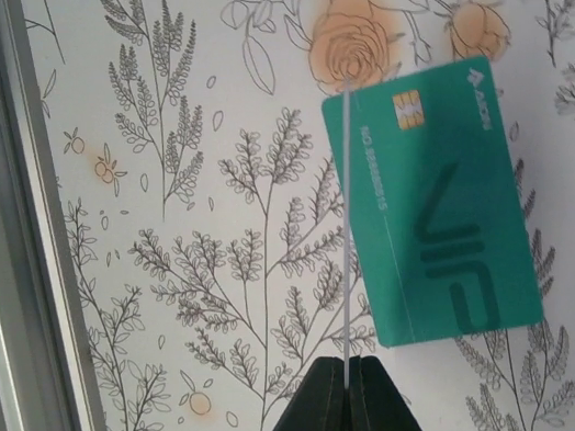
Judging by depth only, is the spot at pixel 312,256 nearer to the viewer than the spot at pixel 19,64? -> yep
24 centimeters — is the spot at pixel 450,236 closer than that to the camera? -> yep
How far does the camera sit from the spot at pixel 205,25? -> Seen from the camera, the spot at pixel 205,25 lies at a depth of 16.3 centimeters.
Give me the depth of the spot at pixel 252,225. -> Relative to the camera, the spot at pixel 252,225 sits at a depth of 16.8 centimeters.
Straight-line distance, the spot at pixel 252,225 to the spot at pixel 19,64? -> As the crow flies, the spot at pixel 252,225 to the spot at pixel 19,64 is 11.1 centimeters.
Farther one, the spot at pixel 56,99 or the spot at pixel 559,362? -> Of the spot at pixel 56,99 and the spot at pixel 559,362, the one sitting further away is the spot at pixel 56,99.
